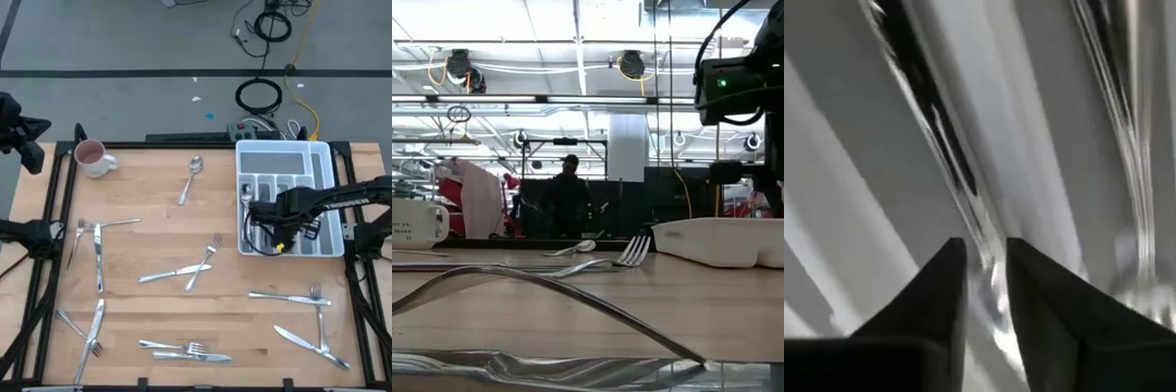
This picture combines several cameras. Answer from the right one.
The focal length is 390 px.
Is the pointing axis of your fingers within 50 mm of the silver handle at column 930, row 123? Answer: Yes.
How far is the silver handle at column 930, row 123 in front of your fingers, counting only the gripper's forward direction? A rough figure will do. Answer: 18 mm.
